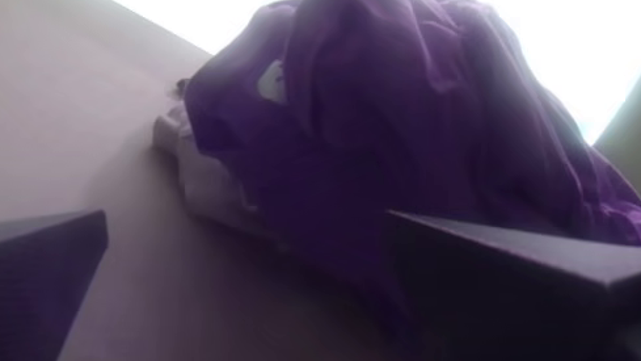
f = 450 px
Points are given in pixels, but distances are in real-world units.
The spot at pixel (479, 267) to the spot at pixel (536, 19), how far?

68.8 cm

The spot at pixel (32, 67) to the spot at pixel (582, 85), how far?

79.4 cm

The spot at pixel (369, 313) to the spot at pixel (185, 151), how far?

17.4 cm

